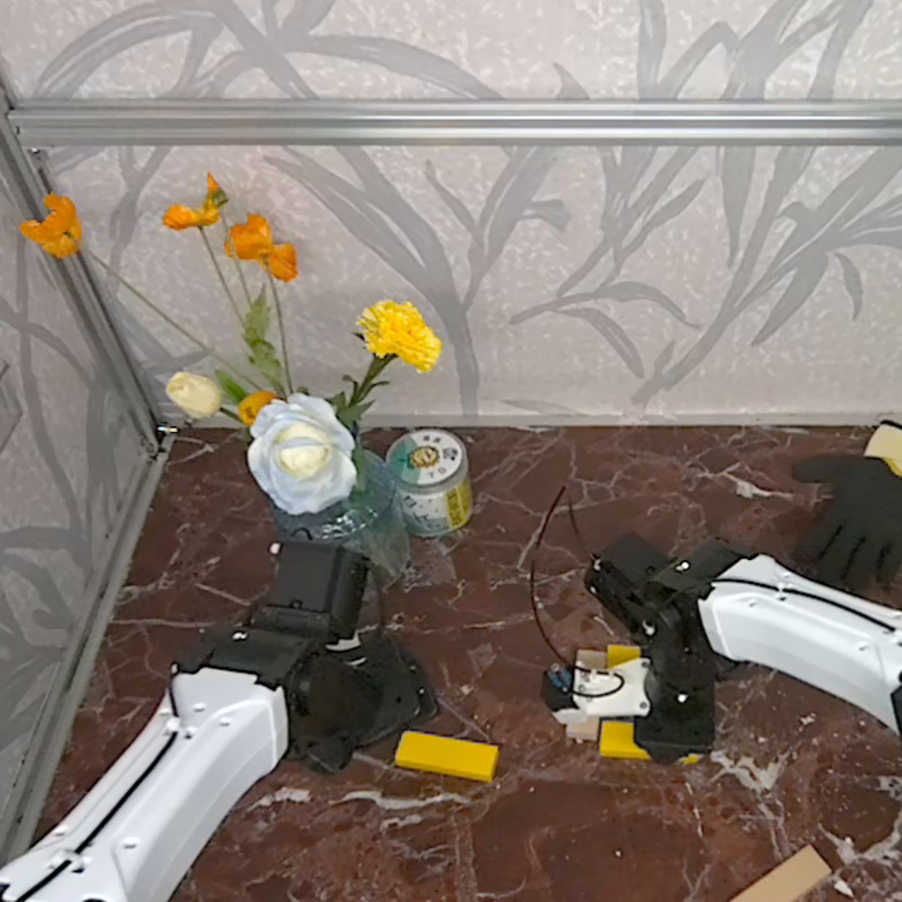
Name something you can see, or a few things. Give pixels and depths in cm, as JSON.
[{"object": "natural wooden block", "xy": [763, 901], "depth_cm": 87.5}, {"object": "black glove", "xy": [864, 510], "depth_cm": 115.7}, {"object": "small printed tin can", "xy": [429, 470], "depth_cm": 107.6}, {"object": "artificial flower bouquet", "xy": [304, 458], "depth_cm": 75.6}]
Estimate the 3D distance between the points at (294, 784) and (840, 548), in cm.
59.8
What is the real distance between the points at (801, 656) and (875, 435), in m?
0.607
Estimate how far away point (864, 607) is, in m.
0.648
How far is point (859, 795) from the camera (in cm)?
93.9
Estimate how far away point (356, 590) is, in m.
0.727
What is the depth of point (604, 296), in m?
1.147
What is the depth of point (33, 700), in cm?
103.6
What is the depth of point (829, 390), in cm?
125.2
